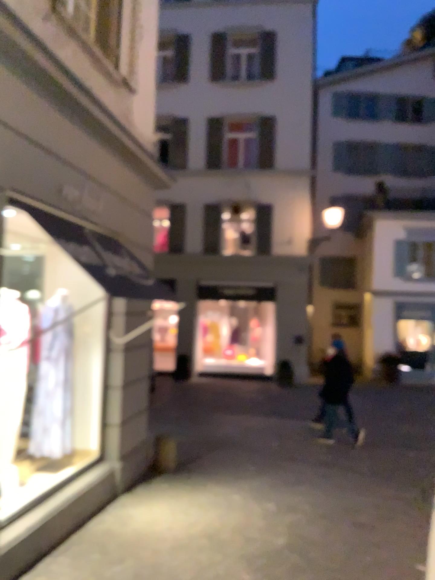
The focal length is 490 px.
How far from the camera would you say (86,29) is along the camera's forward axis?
4.52 meters

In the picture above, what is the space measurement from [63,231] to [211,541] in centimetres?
287

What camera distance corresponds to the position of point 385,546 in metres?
4.30

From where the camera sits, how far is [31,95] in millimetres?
3510

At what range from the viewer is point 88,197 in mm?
4461

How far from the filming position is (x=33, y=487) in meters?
4.24

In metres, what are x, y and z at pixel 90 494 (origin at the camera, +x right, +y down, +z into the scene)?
(-1.20, 2.00, 4.69)

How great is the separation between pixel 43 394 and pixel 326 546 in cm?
295

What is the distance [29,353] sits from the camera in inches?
183

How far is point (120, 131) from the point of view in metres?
4.95

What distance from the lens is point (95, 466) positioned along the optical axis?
495 centimetres

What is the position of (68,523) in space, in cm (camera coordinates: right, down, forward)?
(-126, 203, 418)

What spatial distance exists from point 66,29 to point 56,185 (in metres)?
1.38

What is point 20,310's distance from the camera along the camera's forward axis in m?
4.32

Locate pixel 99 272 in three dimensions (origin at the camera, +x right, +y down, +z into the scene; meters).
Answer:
(-0.88, -0.09, 3.70)
